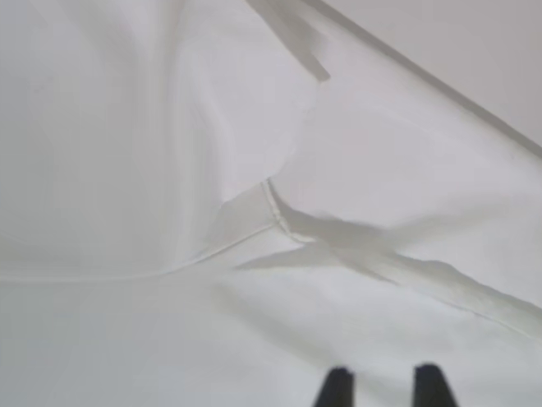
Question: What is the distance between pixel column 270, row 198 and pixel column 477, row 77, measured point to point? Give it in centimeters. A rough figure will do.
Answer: Around 15 centimetres.

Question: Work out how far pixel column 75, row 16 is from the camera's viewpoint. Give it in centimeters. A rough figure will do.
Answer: Around 24 centimetres.

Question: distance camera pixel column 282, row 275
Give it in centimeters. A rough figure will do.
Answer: Around 31 centimetres.

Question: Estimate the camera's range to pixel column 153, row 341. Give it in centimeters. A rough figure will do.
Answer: Around 29 centimetres.

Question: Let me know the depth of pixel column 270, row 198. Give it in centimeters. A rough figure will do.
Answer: Around 30 centimetres.

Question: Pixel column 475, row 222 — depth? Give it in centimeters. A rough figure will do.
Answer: Around 36 centimetres.

